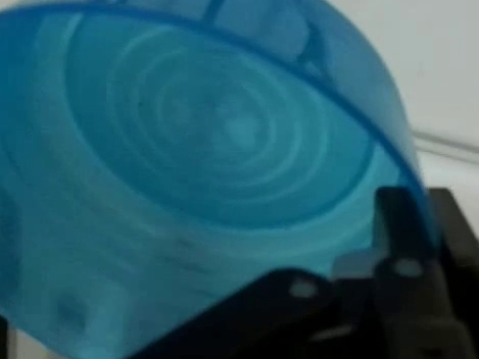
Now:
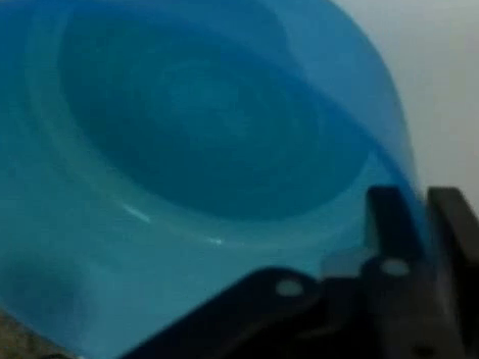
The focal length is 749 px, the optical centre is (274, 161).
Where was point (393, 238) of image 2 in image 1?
on the gripper
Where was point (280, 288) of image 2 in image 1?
on the gripper
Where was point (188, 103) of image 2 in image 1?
moved
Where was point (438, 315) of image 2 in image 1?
on the gripper
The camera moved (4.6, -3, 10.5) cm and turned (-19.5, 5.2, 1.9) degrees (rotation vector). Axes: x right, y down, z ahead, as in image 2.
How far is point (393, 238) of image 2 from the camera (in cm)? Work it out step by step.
Same point in image 1: it moves with the camera, so can't triangulate
Depth by eye ~ 14.1 cm
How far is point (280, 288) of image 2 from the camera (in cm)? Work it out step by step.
Same point in image 1: it moves with the camera, so can't triangulate
Depth by eye ~ 12.0 cm
